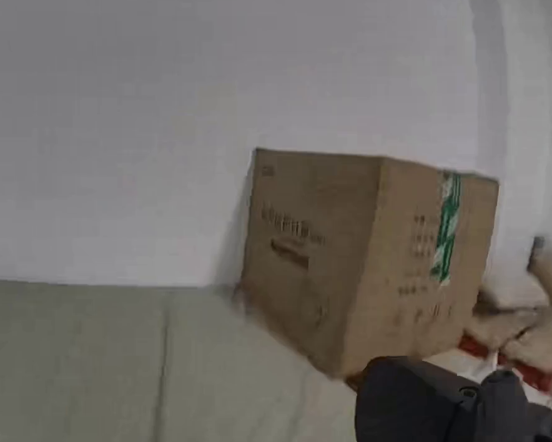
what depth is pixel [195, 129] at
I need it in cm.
110.9cm
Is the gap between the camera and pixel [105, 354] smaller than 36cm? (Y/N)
N
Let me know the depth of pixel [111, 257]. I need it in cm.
105.2cm
